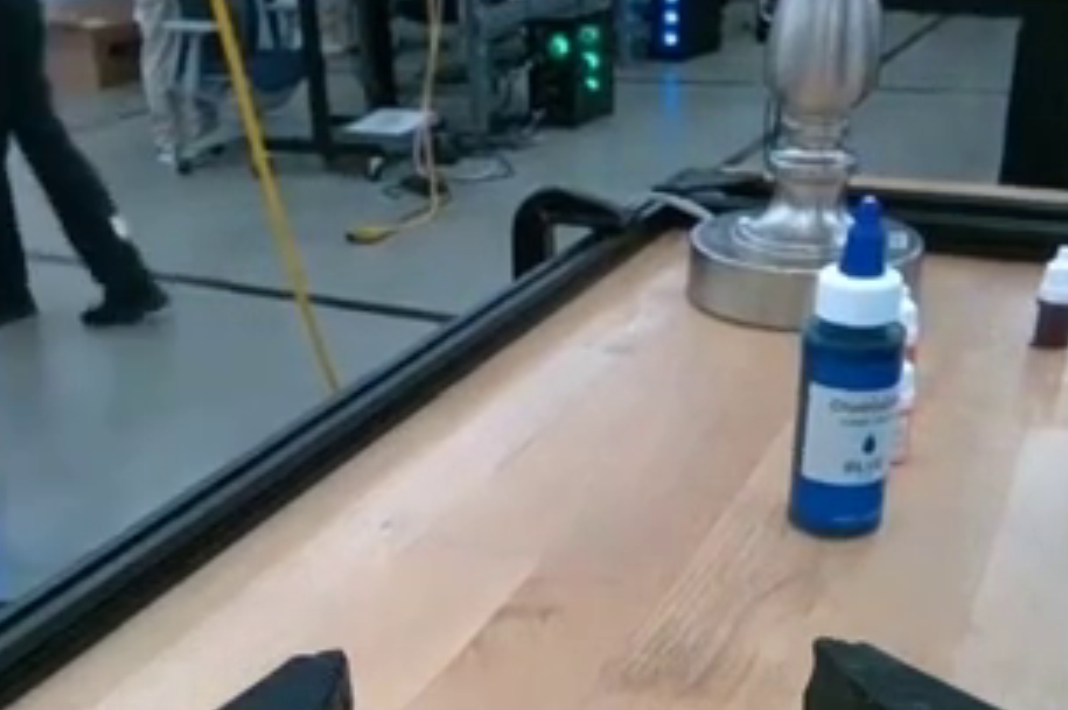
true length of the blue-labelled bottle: 11.6 centimetres
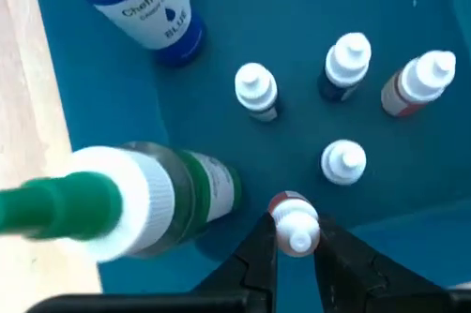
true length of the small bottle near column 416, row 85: 3.9 centimetres
